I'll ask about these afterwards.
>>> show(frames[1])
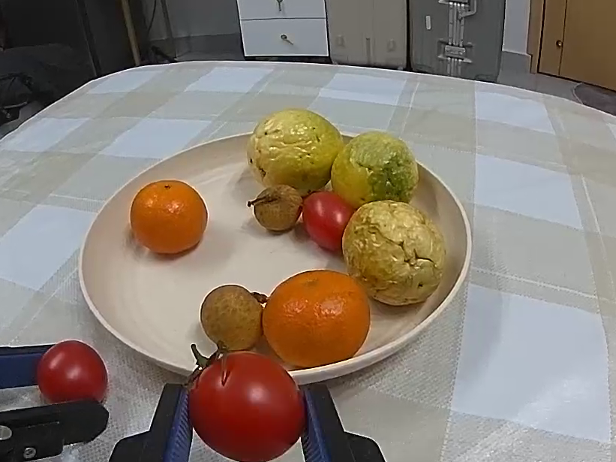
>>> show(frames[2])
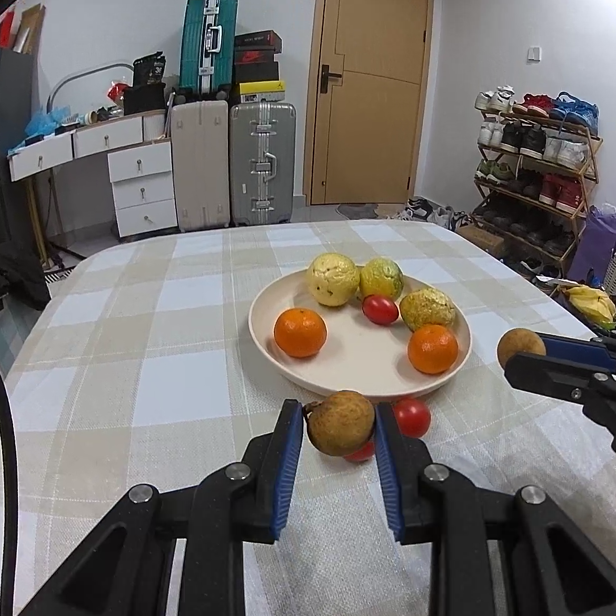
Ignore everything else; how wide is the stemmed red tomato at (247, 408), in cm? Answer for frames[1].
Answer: ~2.7 centimeters
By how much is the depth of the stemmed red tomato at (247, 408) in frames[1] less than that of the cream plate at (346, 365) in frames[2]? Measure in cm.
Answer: 16.6 centimeters
